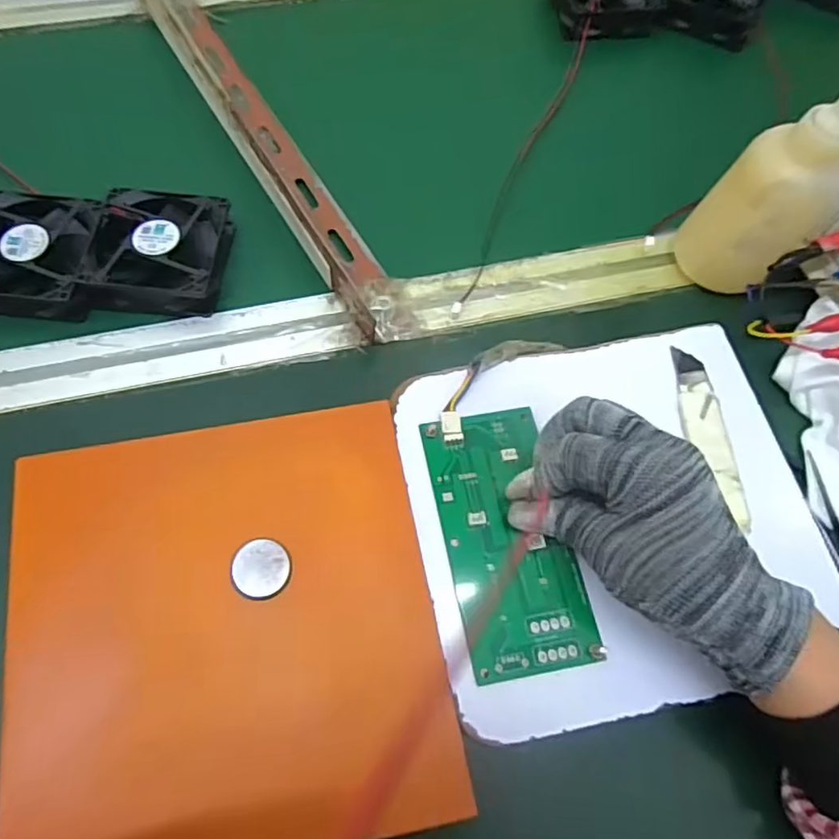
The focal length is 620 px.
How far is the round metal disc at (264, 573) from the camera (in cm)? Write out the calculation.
Endpoints: (229, 570), (292, 570)
Physical span ≈ 3.1 cm
Apparent span = 292 - 229 = 63 px
Distance from the camera = focal length · physical span / apparent span = 620 · 3.1 / 63 = 30.5 cm
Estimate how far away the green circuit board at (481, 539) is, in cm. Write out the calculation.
Endpoints: (484, 413), (544, 674)
Physical span ≈ 14.0 cm
Apparent span = √((544 - 484)² + (674 - 413)²) = 268 px
Distance from the camera = focal length · physical span / apparent span = 620 · 14.0 / 268 = 32.4 cm
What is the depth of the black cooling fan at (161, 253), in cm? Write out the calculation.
Endpoints: (90, 253), (230, 253)
Physical span ≈ 9.0 cm
Apparent span = 230 - 90 = 140 px
Distance from the camera = focal length · physical span / apparent span = 620 · 9.0 / 140 = 39.9 cm
